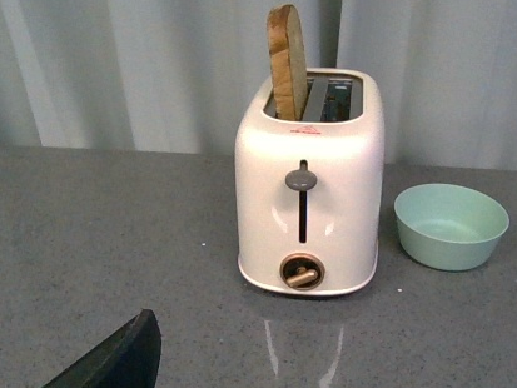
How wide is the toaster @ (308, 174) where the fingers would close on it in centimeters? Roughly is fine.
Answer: I'd estimate 12 cm.
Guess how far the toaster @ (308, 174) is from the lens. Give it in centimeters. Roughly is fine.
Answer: It's roughly 37 cm from the lens.
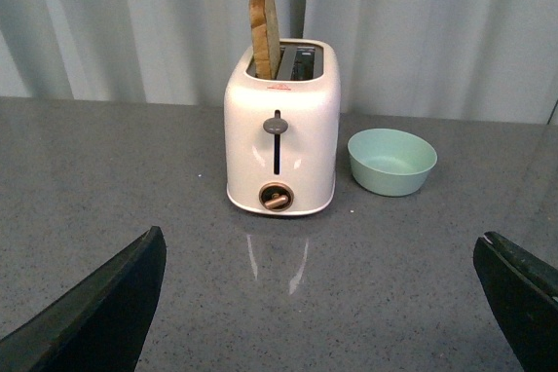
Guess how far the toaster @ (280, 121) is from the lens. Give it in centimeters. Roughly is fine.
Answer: It's roughly 37 cm from the lens.
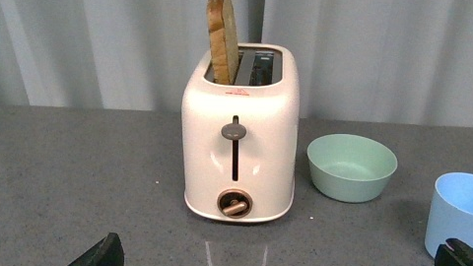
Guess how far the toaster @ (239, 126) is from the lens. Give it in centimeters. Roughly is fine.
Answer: It's roughly 37 cm from the lens.
